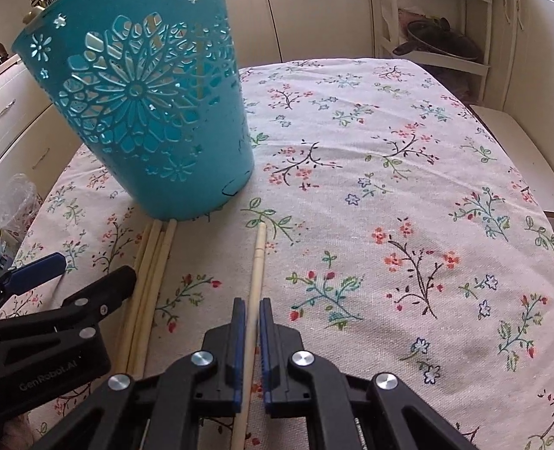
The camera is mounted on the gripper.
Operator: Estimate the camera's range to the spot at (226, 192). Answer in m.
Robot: approximately 0.175 meters
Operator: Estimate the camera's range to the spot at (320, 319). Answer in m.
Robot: approximately 0.121 meters
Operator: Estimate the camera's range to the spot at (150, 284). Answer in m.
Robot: approximately 0.145 meters
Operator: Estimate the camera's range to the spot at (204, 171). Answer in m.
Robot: approximately 0.152 meters
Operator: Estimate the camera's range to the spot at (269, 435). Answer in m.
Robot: approximately 0.088 meters
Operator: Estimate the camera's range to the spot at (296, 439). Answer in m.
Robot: approximately 0.085 meters
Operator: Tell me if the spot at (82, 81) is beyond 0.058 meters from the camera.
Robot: yep
